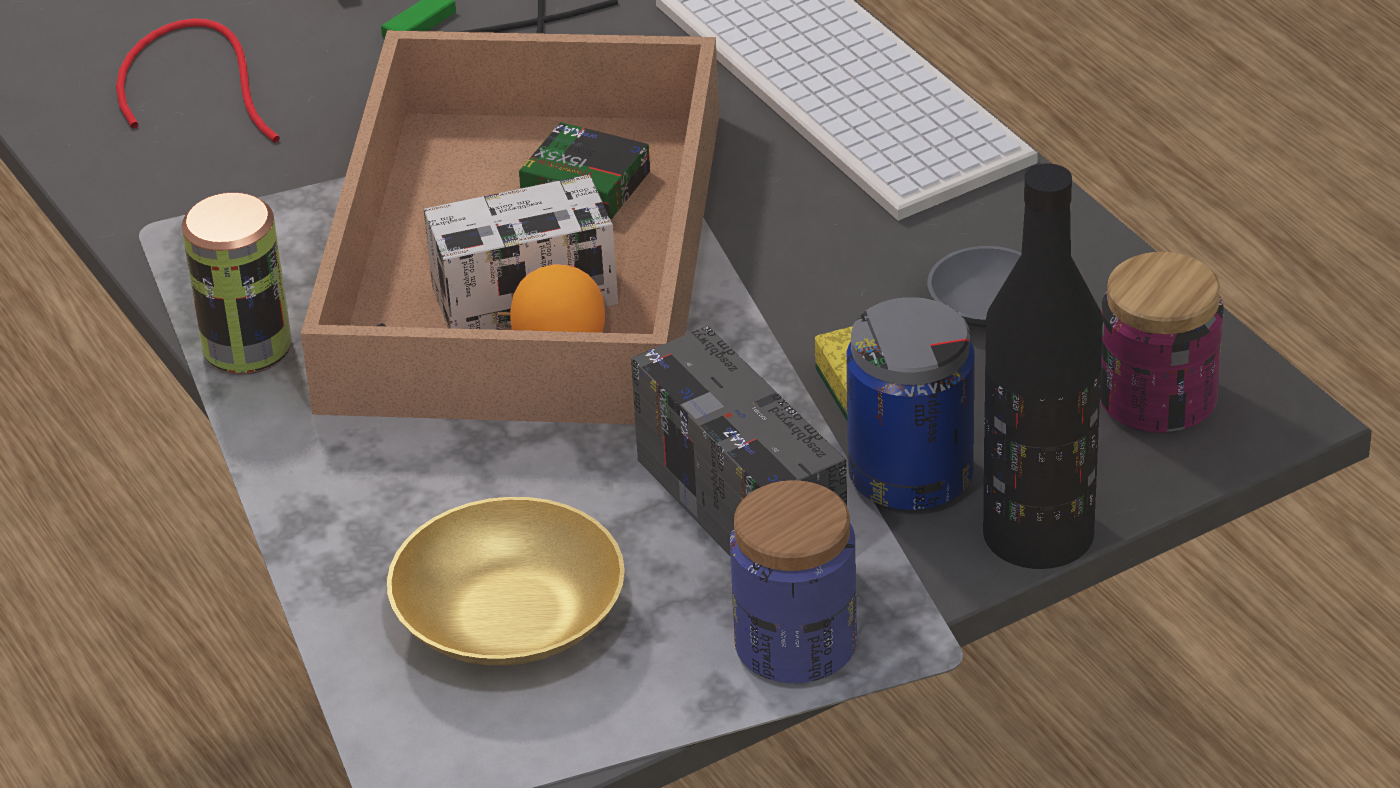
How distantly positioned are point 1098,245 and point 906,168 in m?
0.164

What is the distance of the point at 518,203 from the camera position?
262.9 cm

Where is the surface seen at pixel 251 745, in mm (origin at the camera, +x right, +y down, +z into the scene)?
(-451, 353, 3595)

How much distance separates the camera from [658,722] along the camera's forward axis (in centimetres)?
232.1

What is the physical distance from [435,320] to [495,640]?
0.350 metres

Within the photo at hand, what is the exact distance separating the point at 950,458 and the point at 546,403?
0.990ft

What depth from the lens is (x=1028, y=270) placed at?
2.291m

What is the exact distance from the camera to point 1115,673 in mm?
3624

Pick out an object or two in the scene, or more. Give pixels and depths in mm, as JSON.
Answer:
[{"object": "box", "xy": [592, 158], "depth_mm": 2750}, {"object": "can", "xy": [237, 283], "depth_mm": 2555}]

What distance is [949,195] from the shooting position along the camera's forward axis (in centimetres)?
273.9

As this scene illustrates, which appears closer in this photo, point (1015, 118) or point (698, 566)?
point (698, 566)

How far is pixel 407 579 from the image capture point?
2.402 metres

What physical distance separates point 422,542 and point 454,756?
0.587 ft

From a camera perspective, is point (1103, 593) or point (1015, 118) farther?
point (1015, 118)

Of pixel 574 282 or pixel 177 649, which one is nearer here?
pixel 574 282

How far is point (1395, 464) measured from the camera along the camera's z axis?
3.852 meters

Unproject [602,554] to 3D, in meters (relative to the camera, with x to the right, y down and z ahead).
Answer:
(-0.066, 0.108, 2.411)

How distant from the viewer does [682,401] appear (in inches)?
95.35
